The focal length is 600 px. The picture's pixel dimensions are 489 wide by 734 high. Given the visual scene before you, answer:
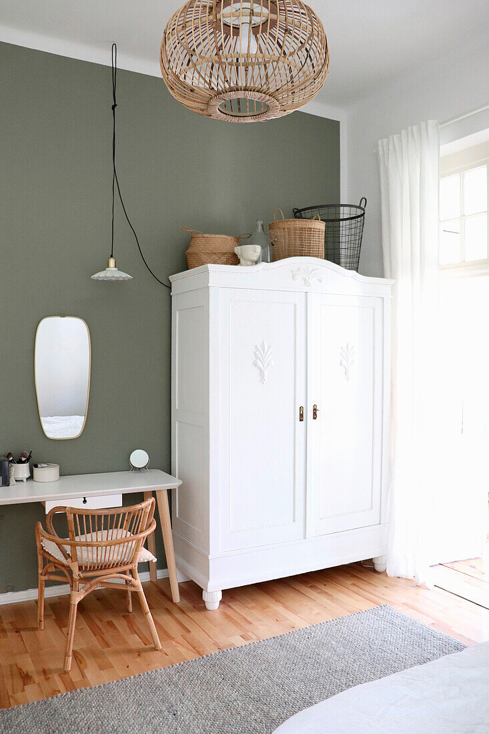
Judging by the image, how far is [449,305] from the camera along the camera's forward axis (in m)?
3.80

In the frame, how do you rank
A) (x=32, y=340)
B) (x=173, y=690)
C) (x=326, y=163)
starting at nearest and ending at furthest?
(x=173, y=690)
(x=32, y=340)
(x=326, y=163)

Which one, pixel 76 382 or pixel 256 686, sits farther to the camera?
pixel 76 382

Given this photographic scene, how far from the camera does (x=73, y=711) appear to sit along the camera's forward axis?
7.31 ft

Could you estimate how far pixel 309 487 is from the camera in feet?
11.3

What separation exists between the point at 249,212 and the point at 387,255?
933 mm

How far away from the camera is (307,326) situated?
11.2 ft

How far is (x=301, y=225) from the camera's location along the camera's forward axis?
3.54 meters

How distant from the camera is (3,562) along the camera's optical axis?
127 inches

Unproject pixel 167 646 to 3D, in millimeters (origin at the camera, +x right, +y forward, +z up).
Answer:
(-352, 2736, -1279)

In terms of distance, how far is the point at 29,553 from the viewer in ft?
10.8

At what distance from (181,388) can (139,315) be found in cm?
51

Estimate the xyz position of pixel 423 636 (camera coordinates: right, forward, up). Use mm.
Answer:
(845, 2822, -1275)

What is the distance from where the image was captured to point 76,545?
8.28ft

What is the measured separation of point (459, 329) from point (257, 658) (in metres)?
2.34

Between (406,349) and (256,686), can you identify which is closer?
(256,686)

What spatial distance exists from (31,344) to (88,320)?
1.13 feet

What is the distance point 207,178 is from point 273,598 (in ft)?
8.36

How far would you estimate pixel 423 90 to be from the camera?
3615 mm

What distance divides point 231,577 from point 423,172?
8.31 feet

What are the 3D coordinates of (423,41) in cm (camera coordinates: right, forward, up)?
(100, 334, 182)

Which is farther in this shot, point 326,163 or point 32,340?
point 326,163

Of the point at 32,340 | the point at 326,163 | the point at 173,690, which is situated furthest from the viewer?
the point at 326,163
